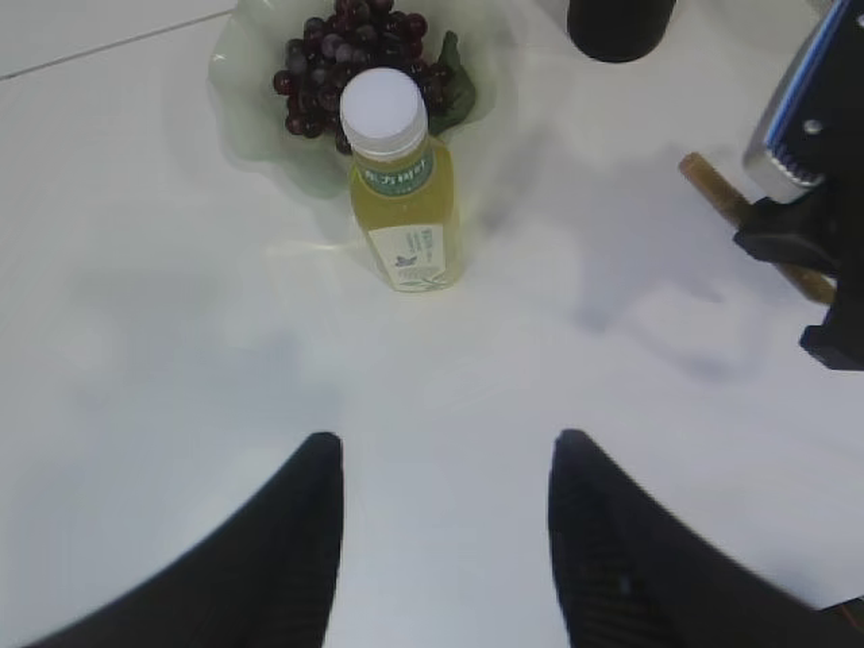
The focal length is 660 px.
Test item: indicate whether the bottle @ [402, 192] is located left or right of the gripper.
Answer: Left.
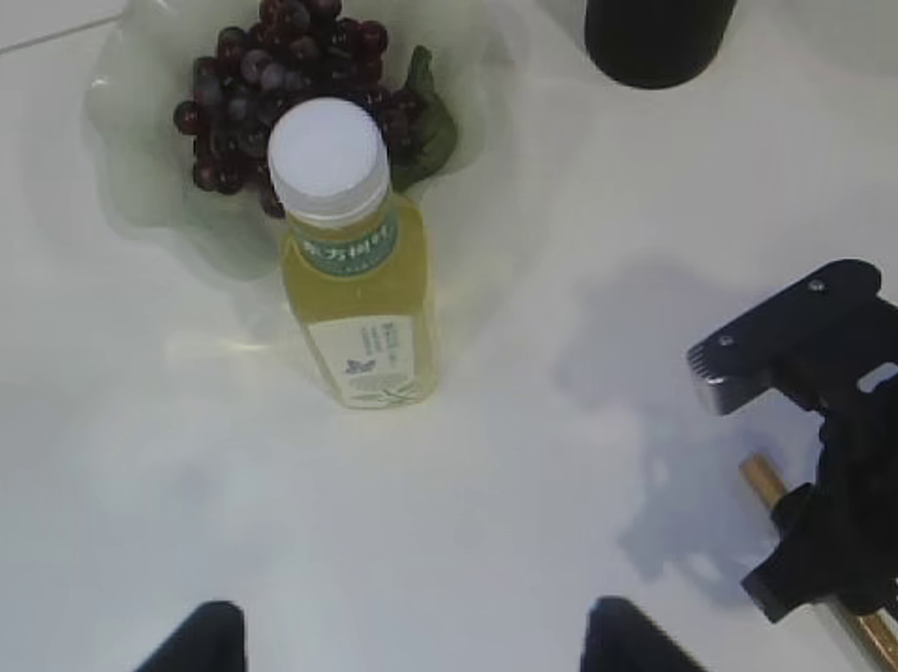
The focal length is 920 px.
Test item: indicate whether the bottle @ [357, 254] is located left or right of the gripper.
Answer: Left.
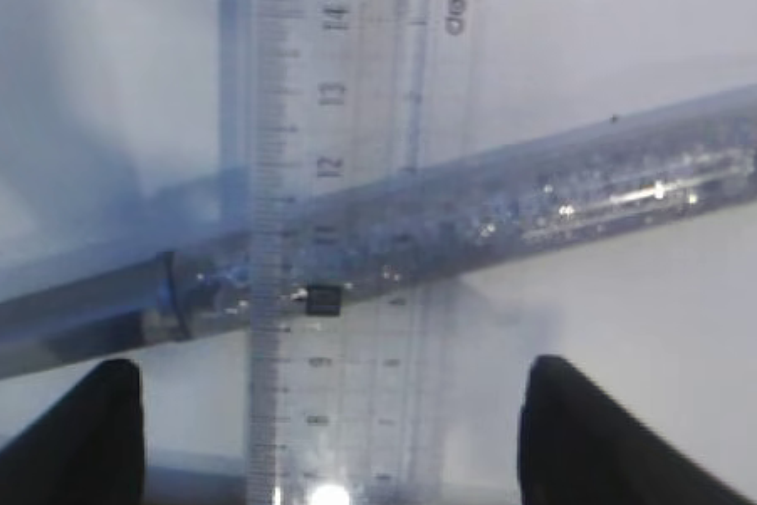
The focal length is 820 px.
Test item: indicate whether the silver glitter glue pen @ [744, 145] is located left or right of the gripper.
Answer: Right.
